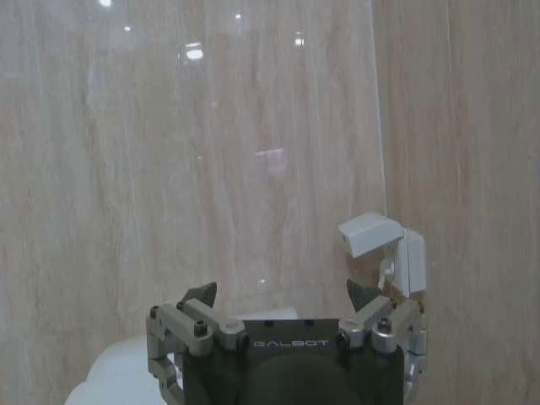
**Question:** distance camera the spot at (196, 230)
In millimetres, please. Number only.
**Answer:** 674

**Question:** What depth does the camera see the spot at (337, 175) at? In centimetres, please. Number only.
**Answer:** 67.8

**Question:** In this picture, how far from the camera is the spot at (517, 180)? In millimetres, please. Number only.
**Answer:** 344

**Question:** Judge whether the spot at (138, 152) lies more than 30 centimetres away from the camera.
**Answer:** yes

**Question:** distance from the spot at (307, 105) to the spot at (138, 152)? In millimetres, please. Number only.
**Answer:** 420

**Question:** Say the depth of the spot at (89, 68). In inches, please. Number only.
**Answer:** 25.4

